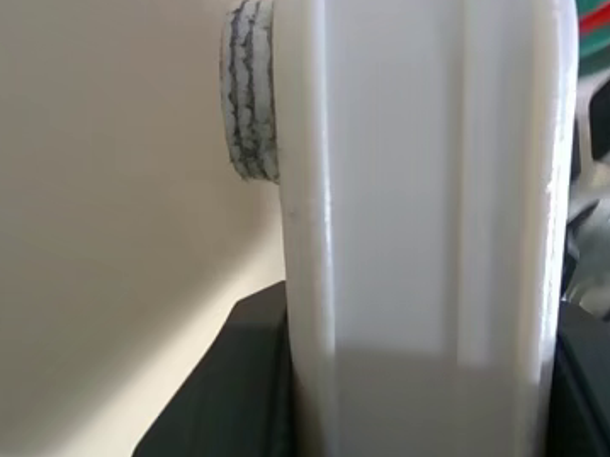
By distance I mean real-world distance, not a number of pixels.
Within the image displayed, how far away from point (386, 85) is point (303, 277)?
21mm

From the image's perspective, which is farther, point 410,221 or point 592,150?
point 592,150

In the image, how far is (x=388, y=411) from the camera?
67 mm

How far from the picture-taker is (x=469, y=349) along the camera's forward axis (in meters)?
0.065

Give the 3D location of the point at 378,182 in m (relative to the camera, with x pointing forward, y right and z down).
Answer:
(0.066, 0.007, -0.004)

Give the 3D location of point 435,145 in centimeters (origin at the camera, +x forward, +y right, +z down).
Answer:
(6.5, 1.3, -0.8)

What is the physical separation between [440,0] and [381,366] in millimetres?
36

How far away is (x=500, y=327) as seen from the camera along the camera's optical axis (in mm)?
65

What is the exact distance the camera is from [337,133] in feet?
0.217

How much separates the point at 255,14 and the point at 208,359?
1.47 inches

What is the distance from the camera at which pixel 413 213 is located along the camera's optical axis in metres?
0.065

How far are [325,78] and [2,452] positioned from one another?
72mm

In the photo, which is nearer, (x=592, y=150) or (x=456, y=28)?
(x=456, y=28)

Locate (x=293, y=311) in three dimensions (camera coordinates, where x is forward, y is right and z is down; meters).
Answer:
(0.068, -0.001, 0.009)

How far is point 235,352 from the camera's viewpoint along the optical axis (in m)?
0.072

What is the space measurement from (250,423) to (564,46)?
1.85 inches

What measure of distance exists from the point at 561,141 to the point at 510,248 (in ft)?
0.038

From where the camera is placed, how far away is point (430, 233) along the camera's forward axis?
6.5 cm

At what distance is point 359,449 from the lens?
6.9 centimetres

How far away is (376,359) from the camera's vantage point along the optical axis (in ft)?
0.217
